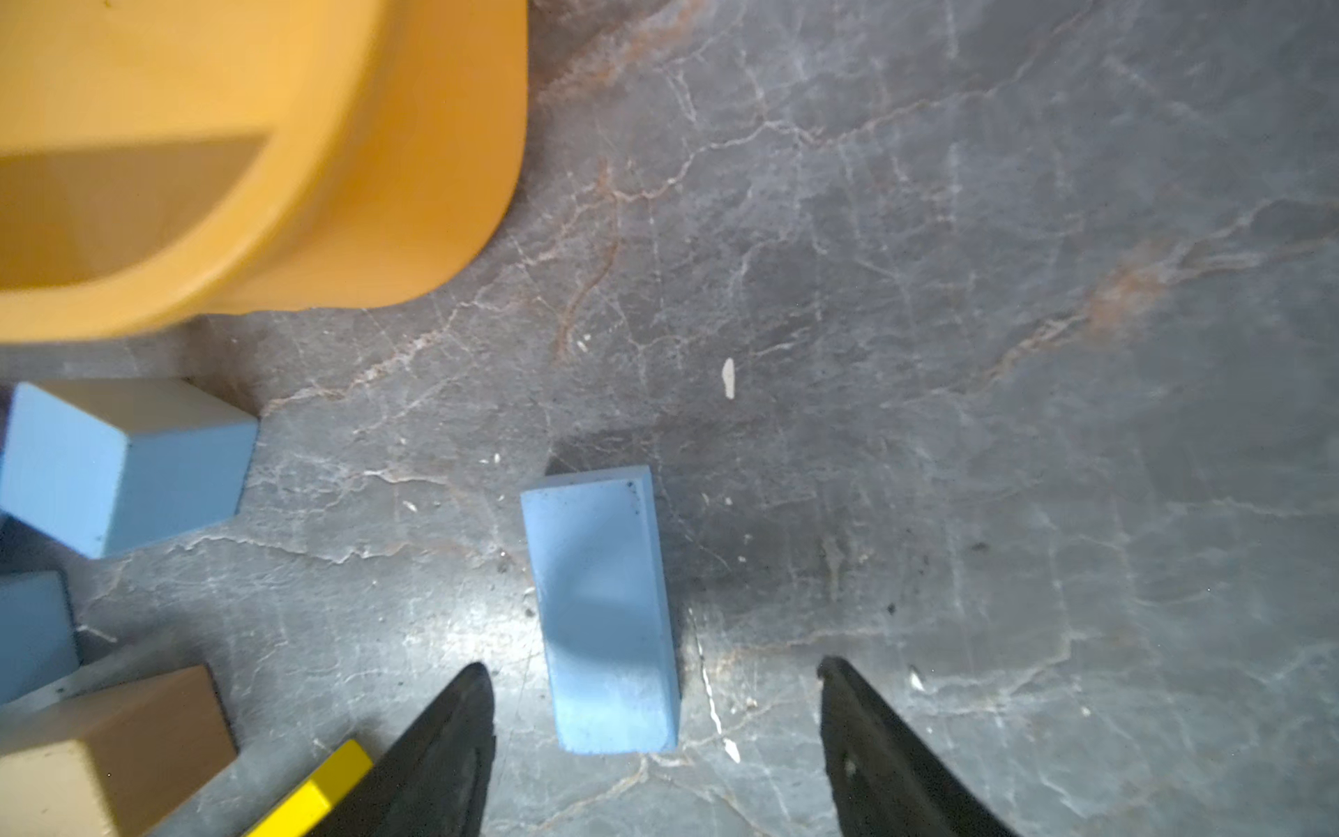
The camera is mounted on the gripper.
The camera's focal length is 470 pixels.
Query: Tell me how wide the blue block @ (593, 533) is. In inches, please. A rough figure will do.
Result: 1 inch.
